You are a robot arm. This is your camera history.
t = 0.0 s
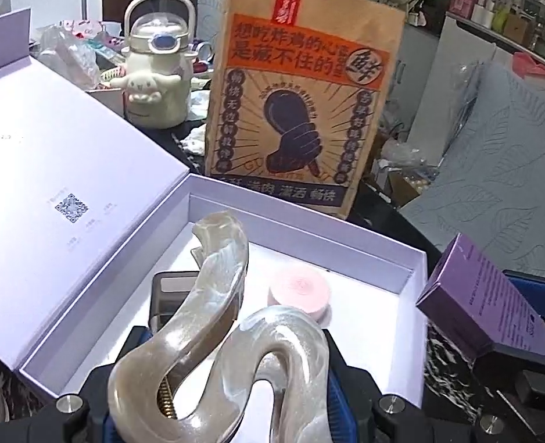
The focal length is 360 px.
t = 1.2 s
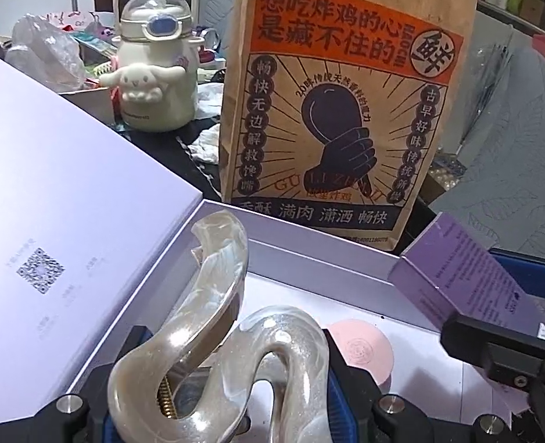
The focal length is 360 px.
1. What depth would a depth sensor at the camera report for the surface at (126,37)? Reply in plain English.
In this image, the depth of the surface at (126,37) is roughly 32.4 cm.
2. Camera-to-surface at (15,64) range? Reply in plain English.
The camera is separated from the surface at (15,64) by 23.8 cm.
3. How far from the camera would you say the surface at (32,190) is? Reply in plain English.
From the viewpoint of this photo, the surface at (32,190) is 16.5 cm away.
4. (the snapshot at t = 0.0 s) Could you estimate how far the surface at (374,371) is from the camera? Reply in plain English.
Looking through the camera, the surface at (374,371) is about 25.2 cm away.
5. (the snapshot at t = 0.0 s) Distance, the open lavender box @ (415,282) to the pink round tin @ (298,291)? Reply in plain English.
The straight-line distance between the open lavender box @ (415,282) and the pink round tin @ (298,291) is 10.1 cm.
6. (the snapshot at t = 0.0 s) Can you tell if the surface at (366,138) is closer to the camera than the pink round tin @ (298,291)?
No
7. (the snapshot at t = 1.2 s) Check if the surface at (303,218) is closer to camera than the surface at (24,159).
No
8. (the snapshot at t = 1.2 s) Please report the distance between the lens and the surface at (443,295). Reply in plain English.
The camera's distance to the surface at (443,295) comes out to 12.3 cm.
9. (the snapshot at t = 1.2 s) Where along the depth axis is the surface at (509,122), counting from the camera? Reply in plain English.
Seen from the camera, the surface at (509,122) lies at a depth of 64.3 cm.
